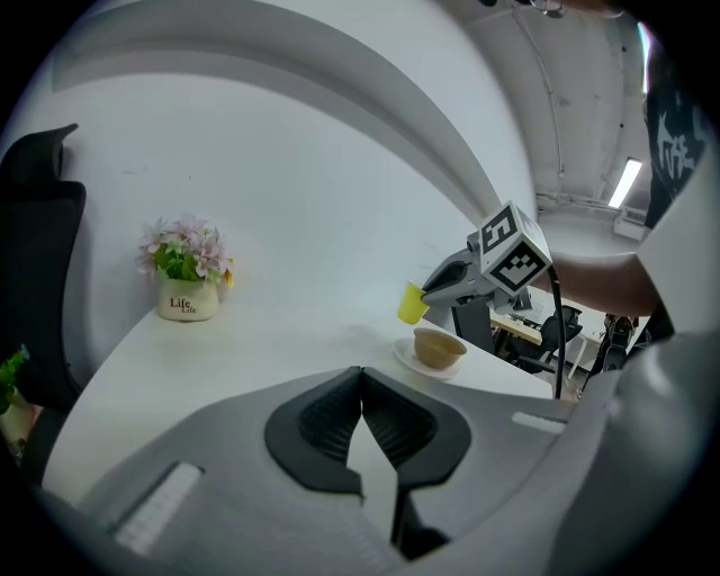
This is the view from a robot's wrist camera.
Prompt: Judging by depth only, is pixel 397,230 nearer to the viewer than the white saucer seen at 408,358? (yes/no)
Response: no

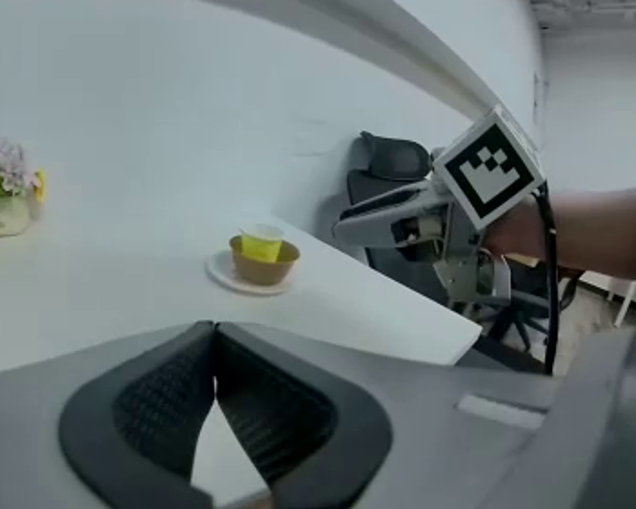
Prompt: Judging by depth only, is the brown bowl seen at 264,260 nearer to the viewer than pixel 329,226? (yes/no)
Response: yes

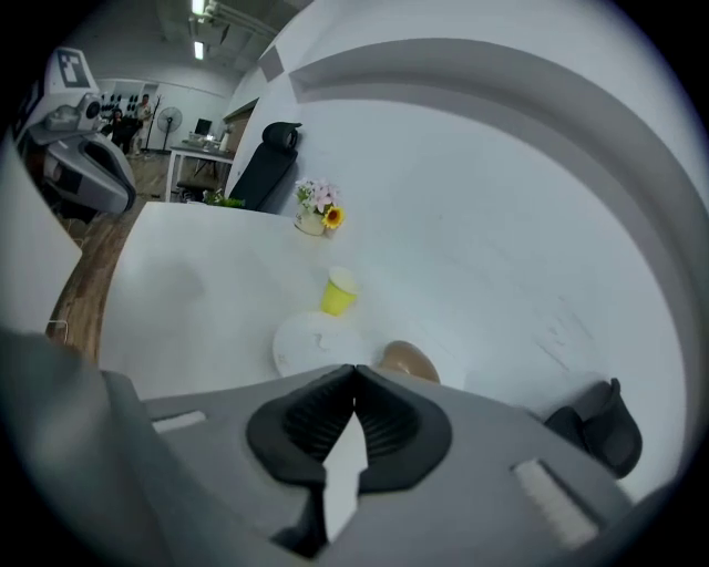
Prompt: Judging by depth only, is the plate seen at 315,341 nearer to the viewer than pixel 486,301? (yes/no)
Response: yes

